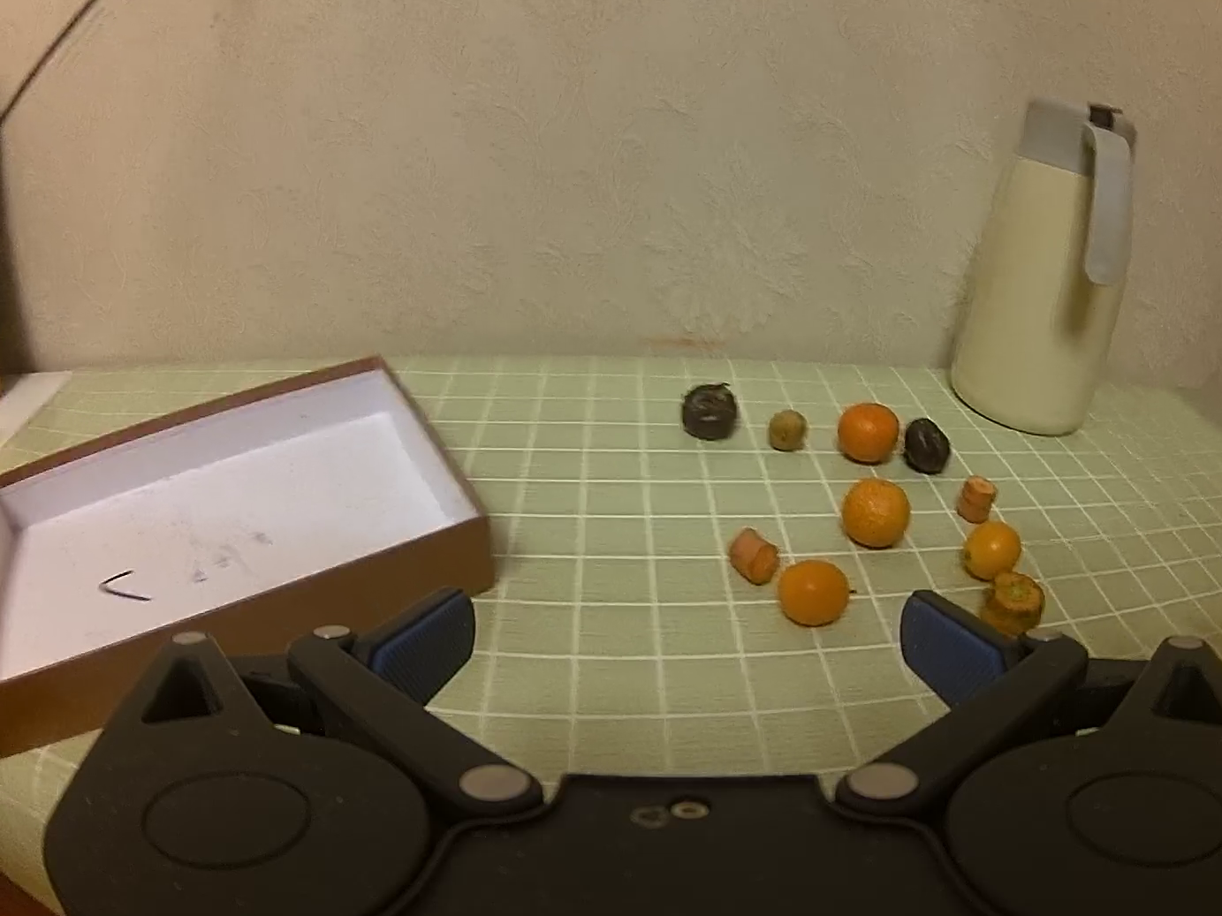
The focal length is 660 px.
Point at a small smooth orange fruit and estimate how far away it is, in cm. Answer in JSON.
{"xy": [876, 510], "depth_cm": 34.4}
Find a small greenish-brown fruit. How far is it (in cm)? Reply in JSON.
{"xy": [787, 427], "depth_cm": 42.6}
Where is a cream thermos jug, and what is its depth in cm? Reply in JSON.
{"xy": [1052, 255], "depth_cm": 41.9}
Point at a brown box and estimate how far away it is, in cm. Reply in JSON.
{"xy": [277, 510], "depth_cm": 33.2}
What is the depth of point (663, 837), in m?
0.054
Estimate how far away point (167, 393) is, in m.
0.429
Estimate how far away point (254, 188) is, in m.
0.444
